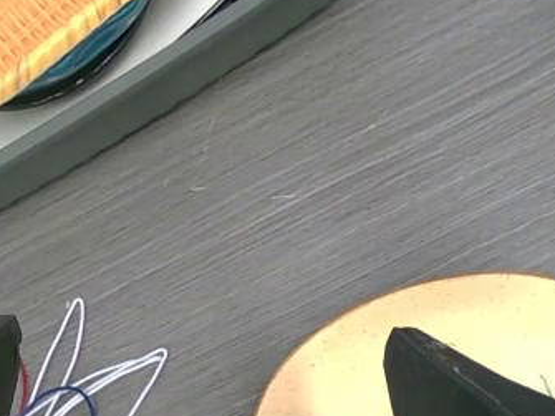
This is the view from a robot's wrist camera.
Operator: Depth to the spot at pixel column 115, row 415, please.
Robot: 0.315 m.
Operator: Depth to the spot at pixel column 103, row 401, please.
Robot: 0.319 m.
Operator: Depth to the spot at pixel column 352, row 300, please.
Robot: 0.320 m.
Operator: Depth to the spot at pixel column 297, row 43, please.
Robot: 0.380 m.
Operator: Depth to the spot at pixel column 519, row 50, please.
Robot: 0.358 m.
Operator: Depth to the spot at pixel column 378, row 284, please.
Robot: 0.321 m.
